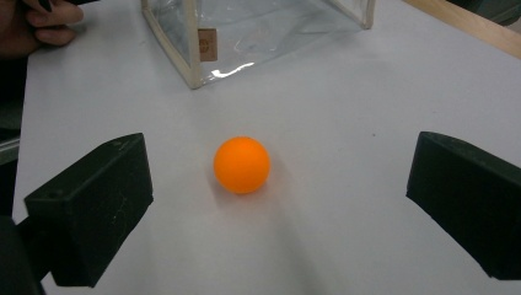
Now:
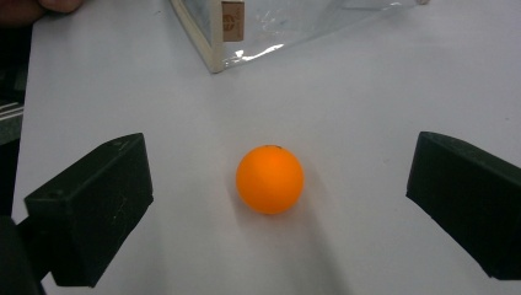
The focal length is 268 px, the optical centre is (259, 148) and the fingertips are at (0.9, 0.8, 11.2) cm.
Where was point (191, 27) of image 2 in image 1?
[172, 53]
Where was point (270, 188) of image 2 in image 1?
[242, 169]
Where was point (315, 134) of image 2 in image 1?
[280, 132]
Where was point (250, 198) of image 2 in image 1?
[226, 180]
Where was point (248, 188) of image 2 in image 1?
[224, 173]
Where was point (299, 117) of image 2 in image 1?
[266, 120]
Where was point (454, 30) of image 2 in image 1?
[392, 48]
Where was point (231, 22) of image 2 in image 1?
[206, 45]
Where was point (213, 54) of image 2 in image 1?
[192, 73]
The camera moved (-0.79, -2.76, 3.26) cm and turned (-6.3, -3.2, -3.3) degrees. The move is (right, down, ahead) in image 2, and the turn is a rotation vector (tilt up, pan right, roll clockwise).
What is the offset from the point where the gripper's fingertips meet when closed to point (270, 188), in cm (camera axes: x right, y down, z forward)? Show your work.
Match in image 1: (242, 169)
Lens distortion: small
Corrected for the turn = (242, 169) rotated by (6.3, 3.2, 3.3) degrees = (257, 139)
Shift in y = 139 − 188 = -49 px
Pixels from centre = 139 − 148 = -9 px
Depth = (focal length × move down − pixels from centre × move ahead) ÷ shift = (268 × (-2.76) − (-9) × 3.26) ÷ (-49) = (-739.68 − (-29.34)) ÷ (-49) = -710.34 ÷ (-49) = 14.5 cm
Right of the camera = (x − centre x) × depth ÷ focal length = (270 − 259) × 14.5 ÷ 268 = 0.6 cm
Down from the camera = (y − centre y) × depth ÷ focal length = (188 − 148) × 14.5 ÷ 268 = 2.2 cm
Offset = (right, down, depth) − fingertips = (0.6, 2.2, 14.5) − (0.9, 0.8, 11.2) = (-0.3, 1.4, 3.3) cm
Is that point where the fingertips would close? no
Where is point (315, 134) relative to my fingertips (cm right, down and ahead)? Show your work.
Match in image 1: (280, 132)
Lens distortion: small
Corrected for the turn = (280, 132) rotated by (6.3, 3.2, 3.3) degrees = (297, 104)
Shift in y = 104 − 134 = -30 px
Pixels from centre = 104 − 148 = -44 px
Depth = (focal length × move down − pixels from centre × move ahead) ÷ shift = (268 × (-2.76) − (-44) × 3.26) ÷ (-30) = (-739.68 − (-143.44)) ÷ (-30) = -596.24 ÷ (-30) = 19.9 cm
Right of the camera = (x − centre x) × depth ÷ focal length = (315 − 259) × 19.9 ÷ 268 = 4.2 cm
Down from the camera = (y − centre y) × depth ÷ focal length = (134 − 148) × 19.9 ÷ 268 = -1.0 cm
Offset = (right, down, depth) − fingertips = (4.2, -1.0, 19.9) − (0.9, 0.8, 11.2) = (3.3, -1.8, 8.7) cm
Is that point where the fingertips would close? no
